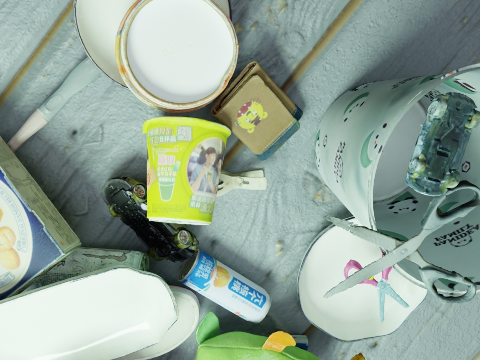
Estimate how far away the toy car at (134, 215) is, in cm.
63.7
